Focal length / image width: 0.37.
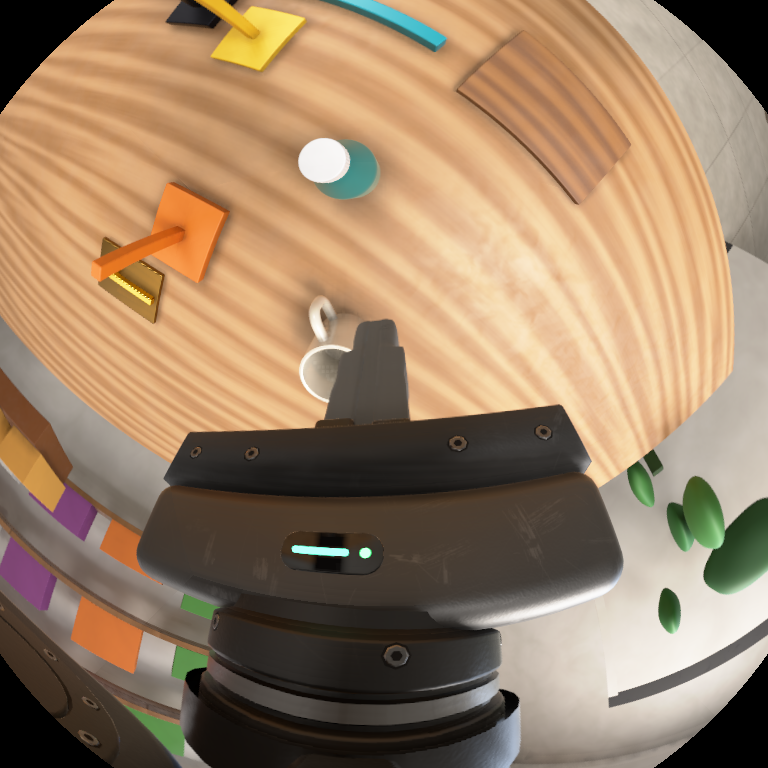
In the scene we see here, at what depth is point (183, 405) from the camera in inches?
17.50

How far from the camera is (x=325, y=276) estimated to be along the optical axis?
302mm

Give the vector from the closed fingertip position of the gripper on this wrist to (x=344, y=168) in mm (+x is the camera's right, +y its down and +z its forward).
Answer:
(-20, -97, -23)

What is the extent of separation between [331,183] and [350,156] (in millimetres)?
24

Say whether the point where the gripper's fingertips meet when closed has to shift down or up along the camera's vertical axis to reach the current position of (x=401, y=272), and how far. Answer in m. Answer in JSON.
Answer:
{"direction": "up", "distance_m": 0.098}

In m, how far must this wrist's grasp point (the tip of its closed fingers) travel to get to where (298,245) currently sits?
0.203

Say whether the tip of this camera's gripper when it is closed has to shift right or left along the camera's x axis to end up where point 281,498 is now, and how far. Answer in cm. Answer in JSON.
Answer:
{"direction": "left", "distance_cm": 1.9}

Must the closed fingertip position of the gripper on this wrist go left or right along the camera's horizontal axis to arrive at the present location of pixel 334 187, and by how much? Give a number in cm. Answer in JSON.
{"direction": "left", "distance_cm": 3.2}

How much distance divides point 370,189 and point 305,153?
0.353 feet

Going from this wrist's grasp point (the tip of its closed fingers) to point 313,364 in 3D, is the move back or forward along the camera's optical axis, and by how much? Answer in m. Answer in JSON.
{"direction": "forward", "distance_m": 0.170}

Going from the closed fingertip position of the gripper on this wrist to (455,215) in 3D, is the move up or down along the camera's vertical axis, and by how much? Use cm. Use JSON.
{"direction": "up", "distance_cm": 15.0}

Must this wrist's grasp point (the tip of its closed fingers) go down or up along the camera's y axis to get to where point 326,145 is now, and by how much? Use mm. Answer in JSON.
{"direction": "up", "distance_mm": 105}

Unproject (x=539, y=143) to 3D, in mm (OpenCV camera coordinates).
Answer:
(158, -245, 182)

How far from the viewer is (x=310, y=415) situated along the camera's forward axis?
44.2cm

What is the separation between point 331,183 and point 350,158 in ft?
0.097

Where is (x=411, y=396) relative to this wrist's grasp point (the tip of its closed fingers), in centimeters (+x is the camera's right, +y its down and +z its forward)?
(4.3, 4.4, 25.9)

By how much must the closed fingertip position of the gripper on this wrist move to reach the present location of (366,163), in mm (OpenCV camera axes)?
(-10, -135, 11)

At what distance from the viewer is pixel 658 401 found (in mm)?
403

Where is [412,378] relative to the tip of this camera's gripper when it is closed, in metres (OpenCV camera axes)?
(0.042, 0.018, 0.238)

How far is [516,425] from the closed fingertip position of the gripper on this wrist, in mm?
102
